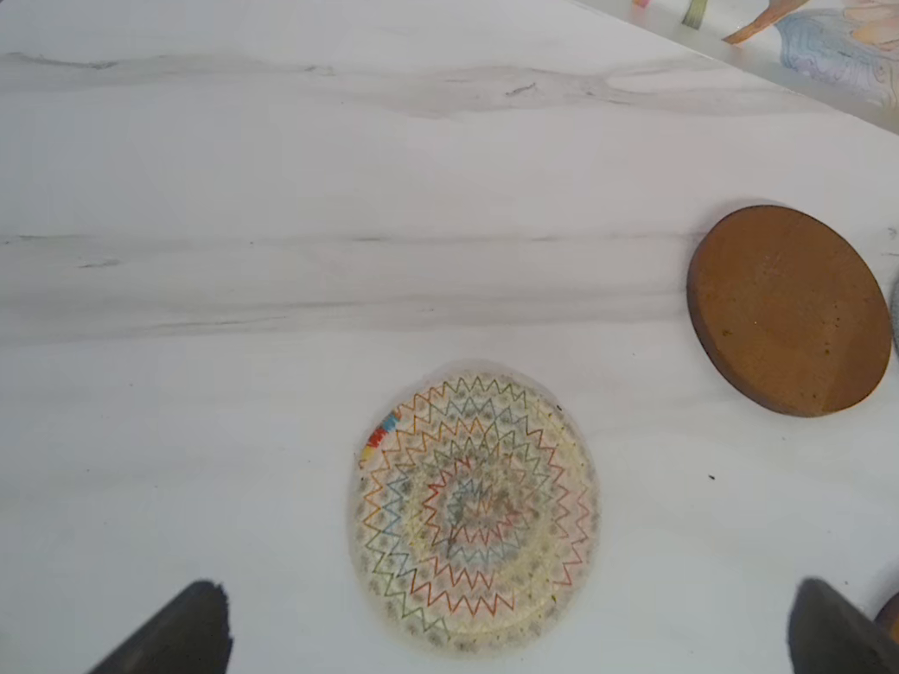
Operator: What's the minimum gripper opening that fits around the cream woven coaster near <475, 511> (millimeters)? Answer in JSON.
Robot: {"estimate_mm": 103}
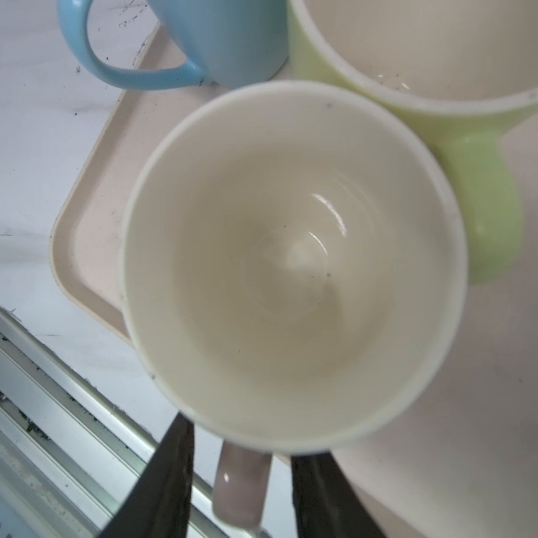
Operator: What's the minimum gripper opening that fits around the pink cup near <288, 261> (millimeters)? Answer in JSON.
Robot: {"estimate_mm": 78}
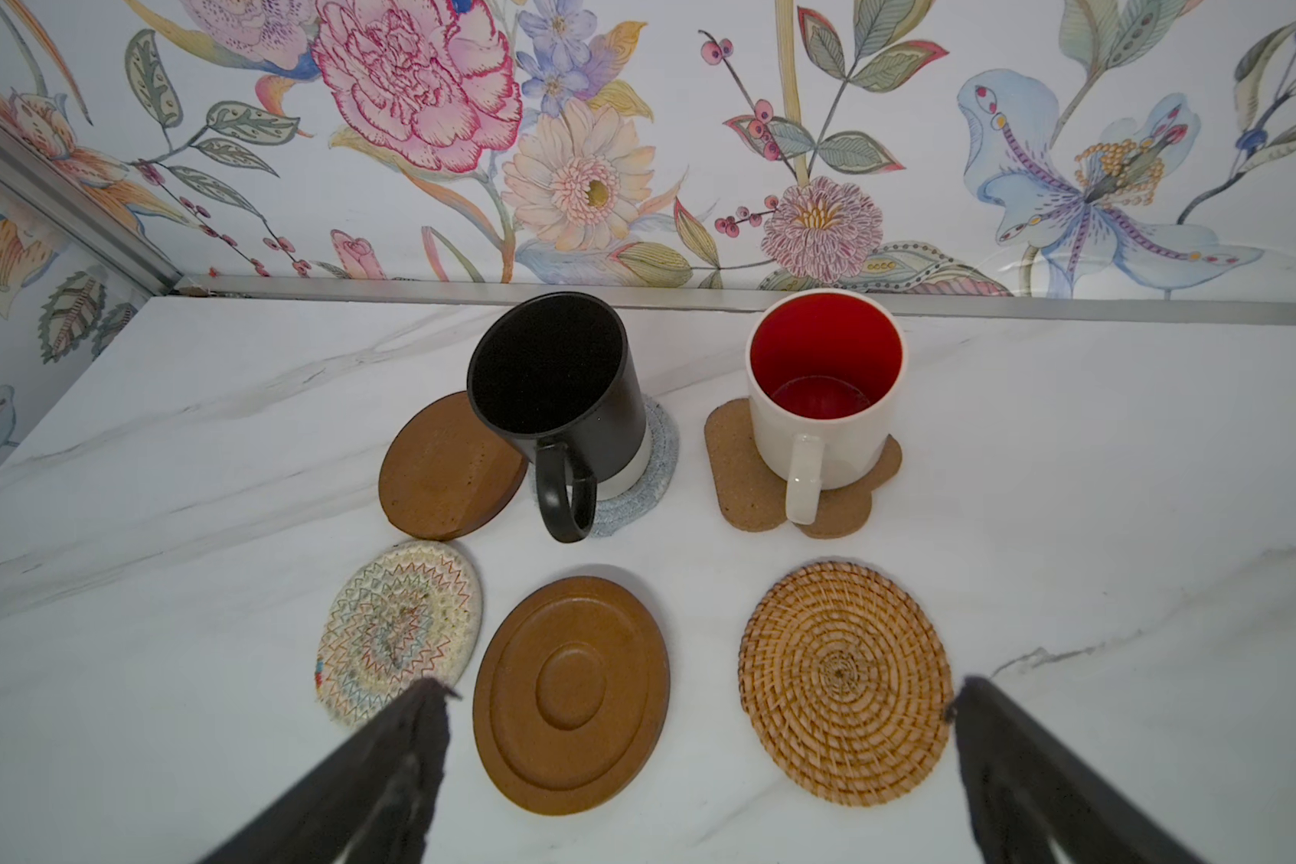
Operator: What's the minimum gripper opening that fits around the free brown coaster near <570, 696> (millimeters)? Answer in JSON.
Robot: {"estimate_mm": 108}
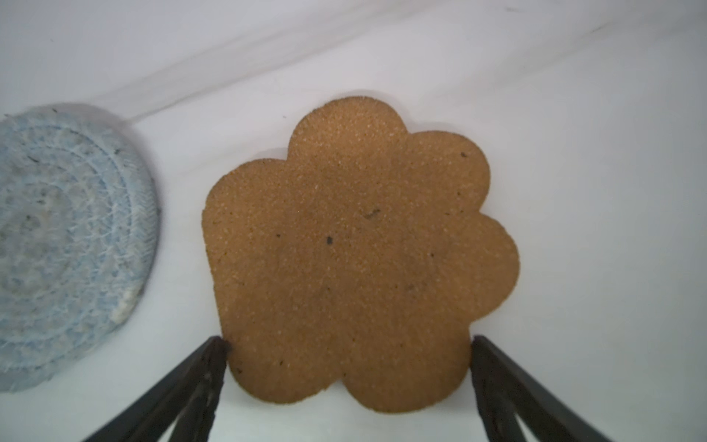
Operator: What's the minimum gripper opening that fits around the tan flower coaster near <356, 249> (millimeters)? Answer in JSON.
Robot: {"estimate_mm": 115}
